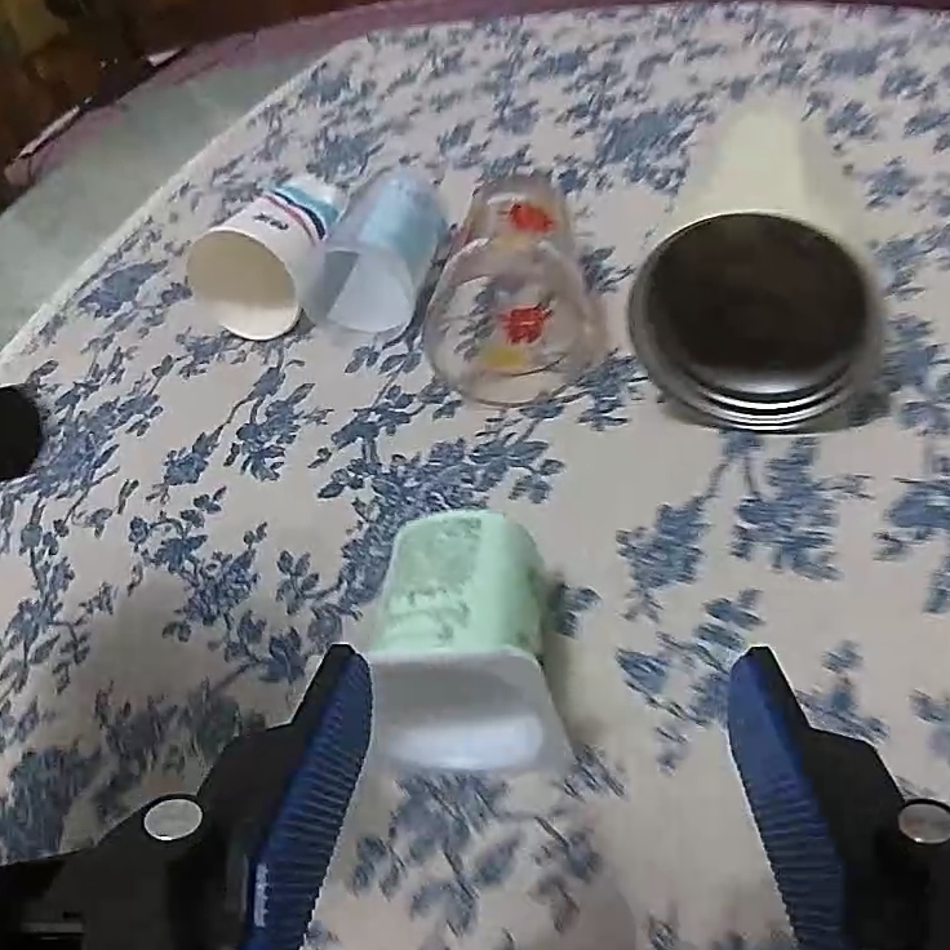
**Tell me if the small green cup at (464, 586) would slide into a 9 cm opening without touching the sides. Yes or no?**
yes

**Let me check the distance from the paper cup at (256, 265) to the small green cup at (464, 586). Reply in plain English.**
About 24.9 cm apart.

